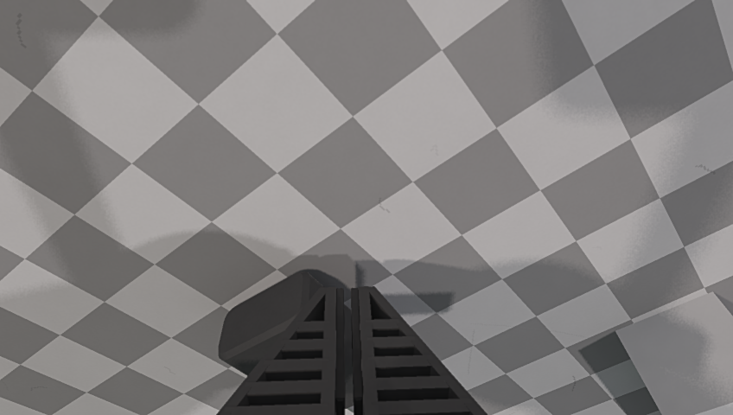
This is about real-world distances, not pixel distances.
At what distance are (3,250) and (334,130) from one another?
0.10 m

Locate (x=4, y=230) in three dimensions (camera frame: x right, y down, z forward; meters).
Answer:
(-0.095, 0.006, 0.124)

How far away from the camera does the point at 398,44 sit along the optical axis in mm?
99

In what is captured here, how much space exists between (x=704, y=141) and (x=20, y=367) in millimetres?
218

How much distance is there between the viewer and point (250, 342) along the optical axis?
0.13m

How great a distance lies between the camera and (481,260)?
0.14 meters

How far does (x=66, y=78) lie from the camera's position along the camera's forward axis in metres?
0.10

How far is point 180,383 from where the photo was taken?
172mm

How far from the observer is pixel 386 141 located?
0.371 ft

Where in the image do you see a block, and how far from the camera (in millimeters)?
(685, 357), 148 millimeters

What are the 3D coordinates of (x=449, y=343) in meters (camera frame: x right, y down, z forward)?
(0.029, 0.048, 0.166)

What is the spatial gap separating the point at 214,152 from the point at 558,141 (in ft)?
0.27

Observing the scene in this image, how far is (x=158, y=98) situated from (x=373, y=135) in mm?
48

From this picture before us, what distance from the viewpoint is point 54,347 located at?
0.15m

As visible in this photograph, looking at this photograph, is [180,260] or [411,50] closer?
[411,50]

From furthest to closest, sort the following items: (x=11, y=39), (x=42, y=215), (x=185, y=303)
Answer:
(x=185, y=303), (x=42, y=215), (x=11, y=39)

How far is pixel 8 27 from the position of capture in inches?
3.64

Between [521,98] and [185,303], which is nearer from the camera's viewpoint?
[521,98]
